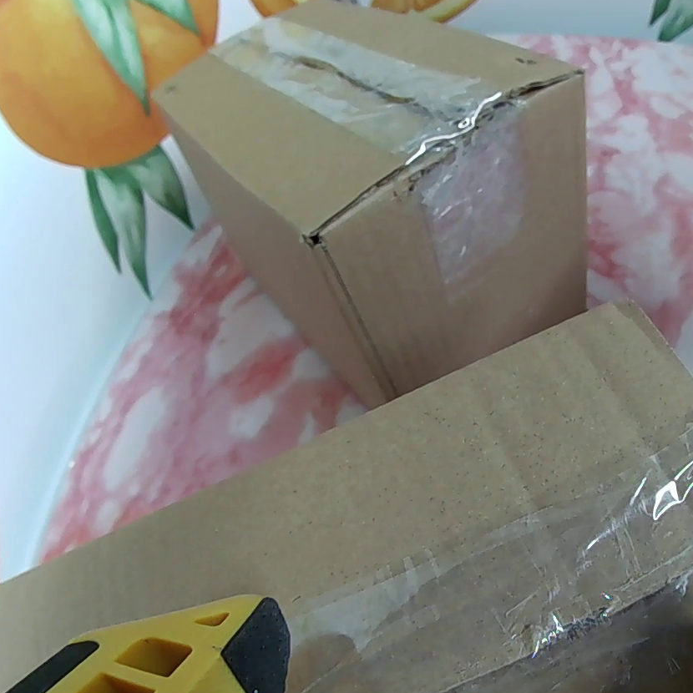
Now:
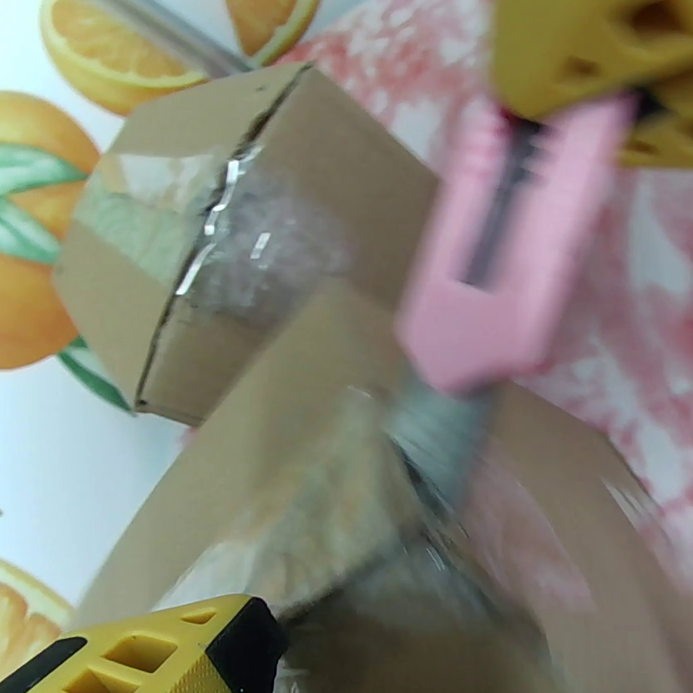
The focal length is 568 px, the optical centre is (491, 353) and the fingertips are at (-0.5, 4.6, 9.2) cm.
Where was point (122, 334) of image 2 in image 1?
[296, 172]
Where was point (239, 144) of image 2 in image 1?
[513, 91]
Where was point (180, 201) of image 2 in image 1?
[434, 102]
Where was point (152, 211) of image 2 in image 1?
[372, 93]
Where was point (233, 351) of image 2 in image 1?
[407, 247]
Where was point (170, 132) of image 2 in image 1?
[388, 40]
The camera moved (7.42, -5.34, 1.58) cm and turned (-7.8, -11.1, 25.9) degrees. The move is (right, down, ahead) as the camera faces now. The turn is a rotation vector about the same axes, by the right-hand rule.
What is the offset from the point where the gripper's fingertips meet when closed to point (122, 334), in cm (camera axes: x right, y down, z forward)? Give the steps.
Same point in image 1: (296, 172)
Lens distortion: too large to triangulate
Depth by eye ≈ 17.1 cm
Right of the camera ≈ -13.4 cm
Down from the camera ≈ -0.7 cm
Offset = (right, down, depth) - fingertips = (-13.4, -0.7, 17.1) - (-0.5, 4.6, 9.2) = (-12.9, -5.3, 7.9) cm
Would the fingertips close on that exact spot? no
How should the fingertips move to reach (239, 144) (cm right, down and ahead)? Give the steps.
Same point in image 1: (513, 91)
Lens distortion: too large to triangulate
Depth by eye ≈ 16.0 cm
Right of the camera ≈ -8.2 cm
Down from the camera ≈ -6.8 cm
Offset = (right, down, depth) - fingertips = (-8.2, -6.8, 16.0) - (-0.5, 4.6, 9.2) = (-7.7, -11.4, 6.8) cm
Would the fingertips close on that exact spot? no
